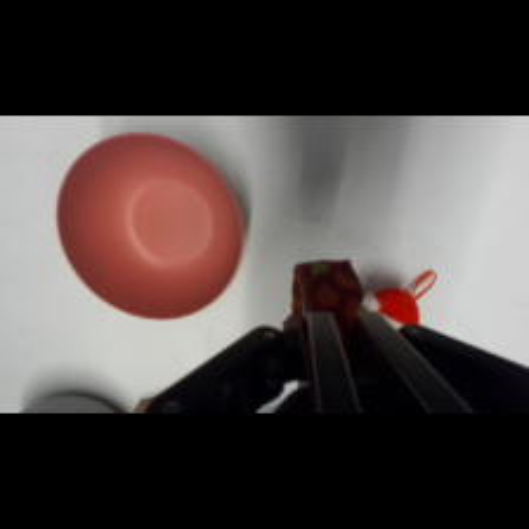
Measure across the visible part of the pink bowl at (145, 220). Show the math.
Physical span ~ 17.2 cm
Opposite edges: (80, 157), (217, 294)
Apparent span = sqrt((217 - 80)**2 + (294 - 157)**2) = 194 px
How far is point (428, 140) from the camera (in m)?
0.287
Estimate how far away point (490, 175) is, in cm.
29.5
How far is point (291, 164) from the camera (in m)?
0.297
